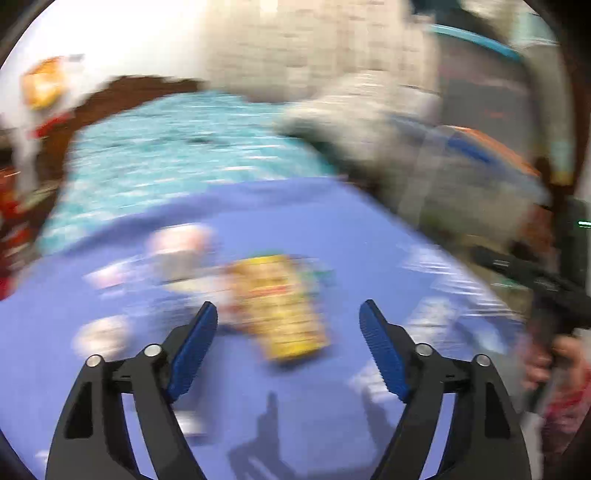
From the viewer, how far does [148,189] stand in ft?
1.798

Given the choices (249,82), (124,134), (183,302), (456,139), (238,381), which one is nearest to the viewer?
(238,381)

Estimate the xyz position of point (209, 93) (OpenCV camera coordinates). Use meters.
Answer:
(-0.757, -1.440, 1.666)

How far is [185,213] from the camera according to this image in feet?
1.308

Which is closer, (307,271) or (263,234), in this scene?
(307,271)

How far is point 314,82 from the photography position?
1156 millimetres

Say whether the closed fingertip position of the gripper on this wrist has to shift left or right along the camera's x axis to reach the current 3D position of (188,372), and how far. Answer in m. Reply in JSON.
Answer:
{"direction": "left", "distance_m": 0.038}

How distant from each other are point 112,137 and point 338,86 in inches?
57.86

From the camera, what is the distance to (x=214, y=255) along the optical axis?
0.330 meters

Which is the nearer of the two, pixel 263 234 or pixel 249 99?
pixel 263 234

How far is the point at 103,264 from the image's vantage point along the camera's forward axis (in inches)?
11.90

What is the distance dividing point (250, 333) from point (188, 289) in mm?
109

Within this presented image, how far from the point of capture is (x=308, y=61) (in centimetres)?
106.7

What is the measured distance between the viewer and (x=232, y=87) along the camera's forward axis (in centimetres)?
162.8

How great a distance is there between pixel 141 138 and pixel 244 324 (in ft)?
4.572

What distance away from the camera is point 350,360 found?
0.670 feet

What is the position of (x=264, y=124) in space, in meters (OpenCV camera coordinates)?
(-0.110, -0.524, 0.859)

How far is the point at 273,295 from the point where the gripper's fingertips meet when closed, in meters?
0.095

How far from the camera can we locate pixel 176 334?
0.079 metres

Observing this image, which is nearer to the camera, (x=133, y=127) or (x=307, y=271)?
(x=307, y=271)

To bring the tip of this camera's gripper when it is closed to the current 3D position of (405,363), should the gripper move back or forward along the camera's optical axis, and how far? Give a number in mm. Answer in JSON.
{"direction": "back", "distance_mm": 65}

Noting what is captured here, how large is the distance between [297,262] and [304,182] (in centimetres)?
25.9

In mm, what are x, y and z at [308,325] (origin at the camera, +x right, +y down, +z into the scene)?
(17, 73, 206)

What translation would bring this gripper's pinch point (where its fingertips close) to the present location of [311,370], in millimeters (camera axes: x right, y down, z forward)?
(21, 85, 66)

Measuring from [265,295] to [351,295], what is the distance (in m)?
0.112

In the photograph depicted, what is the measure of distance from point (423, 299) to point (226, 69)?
2.261m

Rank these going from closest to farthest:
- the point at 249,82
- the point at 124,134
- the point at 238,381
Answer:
the point at 238,381 → the point at 124,134 → the point at 249,82
